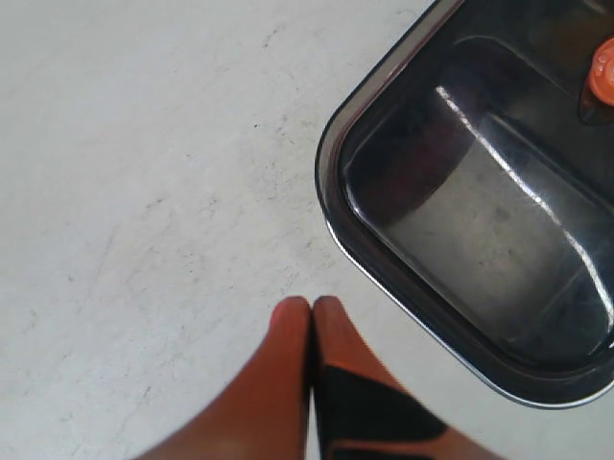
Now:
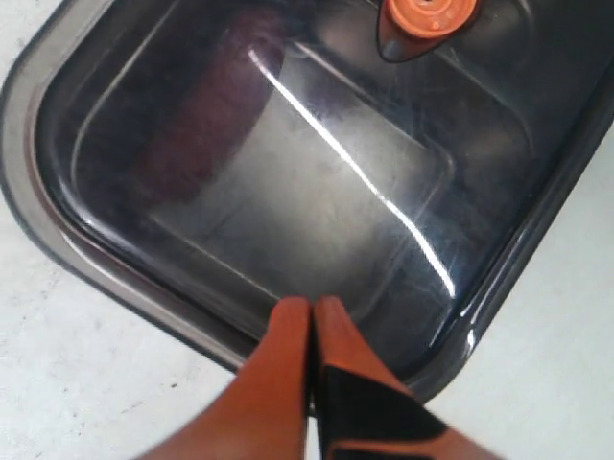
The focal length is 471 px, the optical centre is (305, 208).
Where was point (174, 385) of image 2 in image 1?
hidden
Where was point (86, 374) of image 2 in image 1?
hidden
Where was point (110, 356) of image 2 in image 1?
hidden
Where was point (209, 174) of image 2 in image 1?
[410, 207]
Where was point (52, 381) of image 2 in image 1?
hidden
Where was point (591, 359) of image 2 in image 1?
out of view
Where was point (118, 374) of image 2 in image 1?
hidden
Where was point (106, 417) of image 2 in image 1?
hidden
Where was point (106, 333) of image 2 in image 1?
hidden
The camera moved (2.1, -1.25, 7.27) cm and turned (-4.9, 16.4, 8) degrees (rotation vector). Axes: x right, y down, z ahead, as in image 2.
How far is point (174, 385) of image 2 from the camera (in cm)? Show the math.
Same point in image 1: hidden, so can't triangulate
Estimated depth ≈ 19.9 cm
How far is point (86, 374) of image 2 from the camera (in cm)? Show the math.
Same point in image 1: hidden, so can't triangulate
Estimated depth ≈ 19.3 cm
